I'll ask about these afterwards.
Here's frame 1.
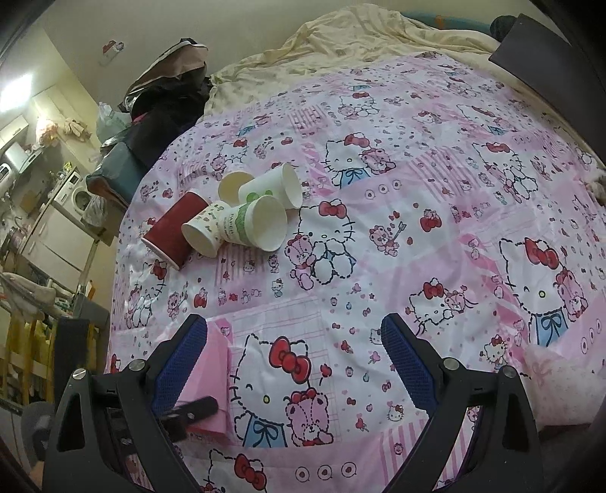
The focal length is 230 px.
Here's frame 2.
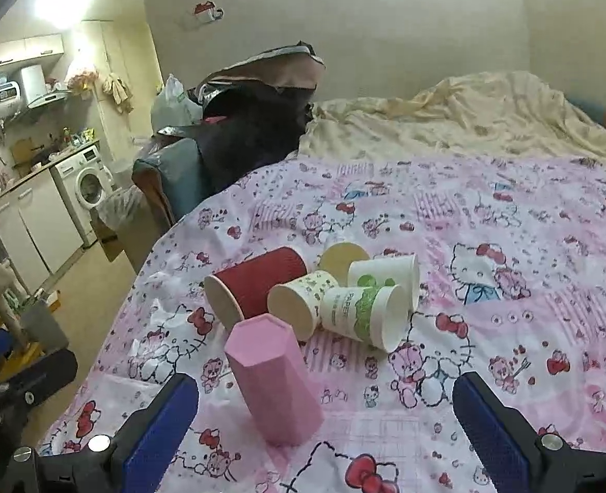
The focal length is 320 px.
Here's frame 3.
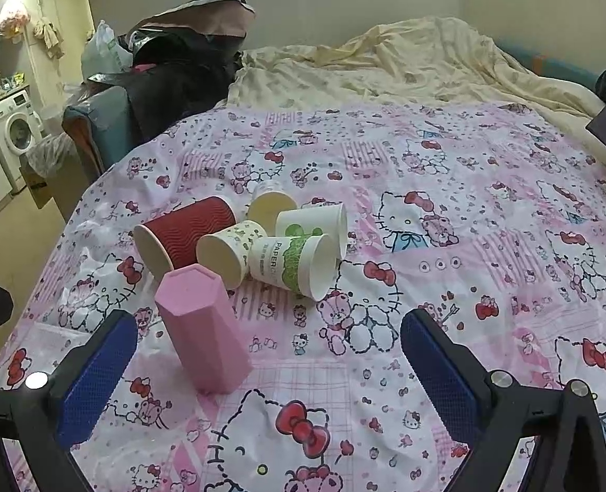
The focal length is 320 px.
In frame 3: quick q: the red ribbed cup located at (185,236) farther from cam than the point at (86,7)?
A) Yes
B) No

B

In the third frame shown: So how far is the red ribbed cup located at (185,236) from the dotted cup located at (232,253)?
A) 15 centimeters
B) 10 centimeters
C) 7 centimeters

C

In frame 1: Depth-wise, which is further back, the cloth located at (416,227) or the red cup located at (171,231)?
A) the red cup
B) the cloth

A

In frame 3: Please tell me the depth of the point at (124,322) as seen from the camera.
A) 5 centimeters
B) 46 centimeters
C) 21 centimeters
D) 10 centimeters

D

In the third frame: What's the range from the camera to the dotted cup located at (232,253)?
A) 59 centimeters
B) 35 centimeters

B

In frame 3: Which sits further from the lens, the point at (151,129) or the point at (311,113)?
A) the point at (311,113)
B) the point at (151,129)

A

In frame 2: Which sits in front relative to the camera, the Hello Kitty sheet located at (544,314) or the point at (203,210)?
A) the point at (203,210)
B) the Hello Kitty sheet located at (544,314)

B

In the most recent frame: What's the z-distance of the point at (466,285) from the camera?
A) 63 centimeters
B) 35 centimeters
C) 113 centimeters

B

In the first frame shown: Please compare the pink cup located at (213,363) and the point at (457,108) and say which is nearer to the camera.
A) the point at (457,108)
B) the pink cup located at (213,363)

B

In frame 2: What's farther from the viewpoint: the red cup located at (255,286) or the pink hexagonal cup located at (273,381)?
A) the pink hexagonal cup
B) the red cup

B

